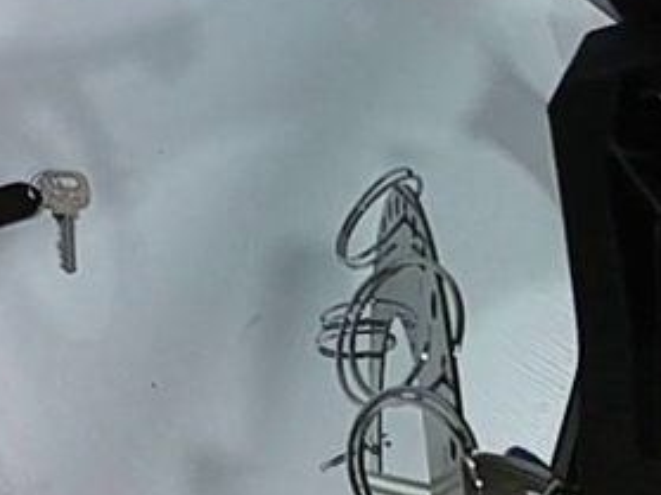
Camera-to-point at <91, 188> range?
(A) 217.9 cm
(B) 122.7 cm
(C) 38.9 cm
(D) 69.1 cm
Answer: C
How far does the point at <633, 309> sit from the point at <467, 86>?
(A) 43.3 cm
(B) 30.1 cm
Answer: A
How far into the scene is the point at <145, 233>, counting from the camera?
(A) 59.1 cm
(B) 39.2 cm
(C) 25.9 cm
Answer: B
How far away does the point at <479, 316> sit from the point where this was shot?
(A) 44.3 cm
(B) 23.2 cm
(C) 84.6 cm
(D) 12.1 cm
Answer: A
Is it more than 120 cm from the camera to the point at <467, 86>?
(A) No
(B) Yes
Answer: A
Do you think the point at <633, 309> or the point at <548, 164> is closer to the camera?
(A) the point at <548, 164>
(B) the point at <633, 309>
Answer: B
